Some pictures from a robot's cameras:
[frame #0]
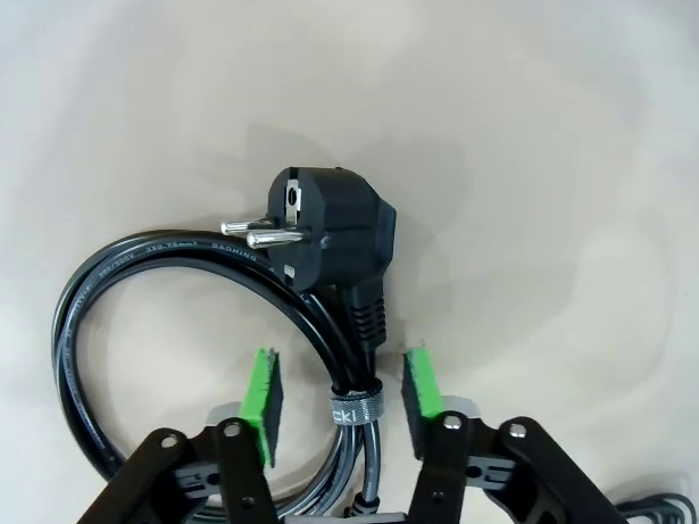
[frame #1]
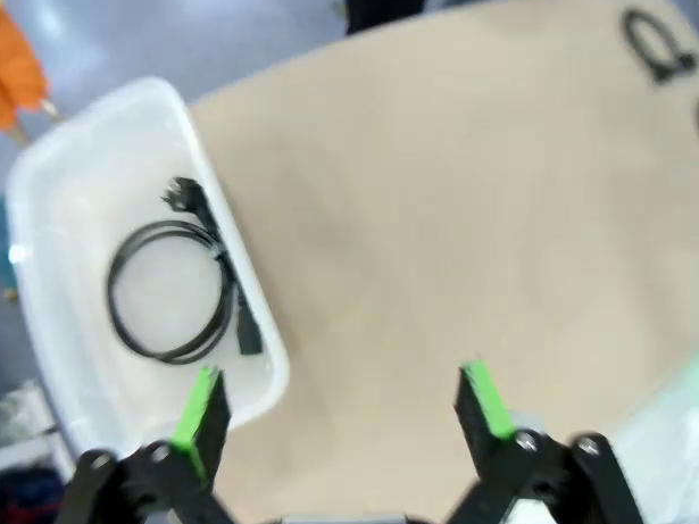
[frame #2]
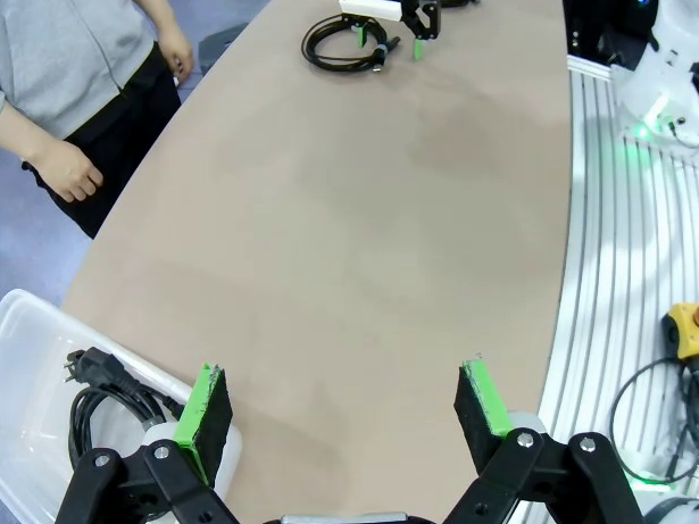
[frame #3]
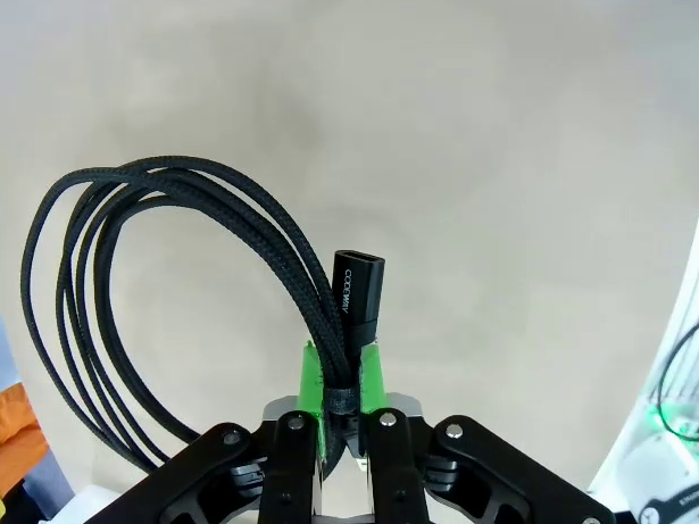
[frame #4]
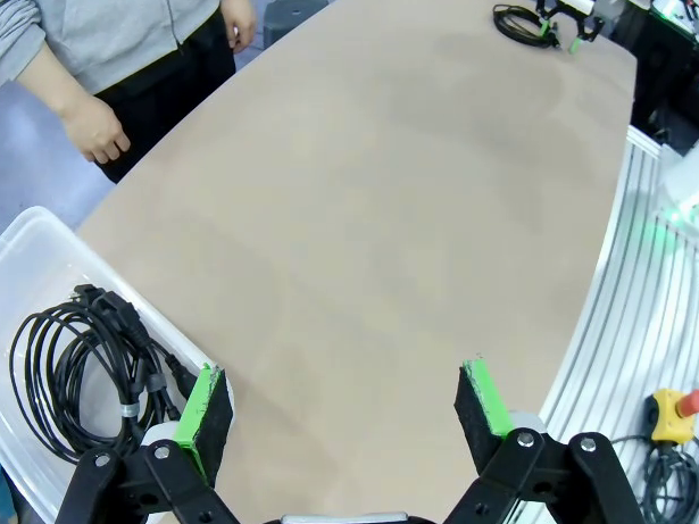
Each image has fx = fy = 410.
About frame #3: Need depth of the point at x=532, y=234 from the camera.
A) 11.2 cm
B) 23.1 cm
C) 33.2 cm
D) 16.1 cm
B
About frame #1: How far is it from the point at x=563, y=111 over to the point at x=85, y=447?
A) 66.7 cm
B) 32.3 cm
A
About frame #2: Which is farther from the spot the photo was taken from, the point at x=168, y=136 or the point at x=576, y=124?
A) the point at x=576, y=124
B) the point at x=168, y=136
A
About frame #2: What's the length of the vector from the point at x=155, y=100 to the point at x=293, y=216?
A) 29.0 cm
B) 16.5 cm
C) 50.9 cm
C
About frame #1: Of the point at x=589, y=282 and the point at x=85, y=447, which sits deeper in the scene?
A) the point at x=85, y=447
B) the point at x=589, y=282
B
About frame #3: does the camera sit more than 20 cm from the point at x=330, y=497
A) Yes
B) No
A
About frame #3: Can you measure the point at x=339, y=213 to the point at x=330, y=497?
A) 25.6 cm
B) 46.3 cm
A
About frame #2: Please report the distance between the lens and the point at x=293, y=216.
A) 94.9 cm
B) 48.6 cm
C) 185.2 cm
B
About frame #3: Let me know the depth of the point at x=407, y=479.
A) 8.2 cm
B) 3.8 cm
A
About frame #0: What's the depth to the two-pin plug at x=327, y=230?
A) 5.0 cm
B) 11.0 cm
B
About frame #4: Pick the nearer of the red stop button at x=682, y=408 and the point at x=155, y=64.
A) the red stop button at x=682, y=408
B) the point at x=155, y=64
A
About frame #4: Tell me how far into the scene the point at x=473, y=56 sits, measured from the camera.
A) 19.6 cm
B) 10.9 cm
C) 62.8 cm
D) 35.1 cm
C
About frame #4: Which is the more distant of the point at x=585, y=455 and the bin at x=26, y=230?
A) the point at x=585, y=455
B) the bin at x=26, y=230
B
